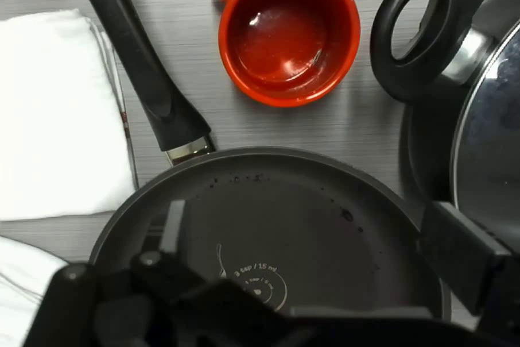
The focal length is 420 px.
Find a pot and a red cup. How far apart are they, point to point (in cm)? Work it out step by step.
Pot: pixel (491, 74), depth: about 24.4 cm
Red cup: pixel (290, 22), depth: about 34.4 cm
Difference in the image plane: about 12.1 cm
Depth difference = 34.4 - 24.4 = 10.0 cm
Straight-line distance = sqrt(difference in the image plane^2 + depth difference^2) = sqrt(12.1^2 + 10.0^2) = 15.7 cm
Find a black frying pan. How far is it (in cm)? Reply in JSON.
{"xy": [305, 231], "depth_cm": 39.2}
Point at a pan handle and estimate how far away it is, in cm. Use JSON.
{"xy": [407, 74], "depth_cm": 24.9}
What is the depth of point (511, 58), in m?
0.241
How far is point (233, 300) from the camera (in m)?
0.092
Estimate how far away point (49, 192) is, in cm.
38.9
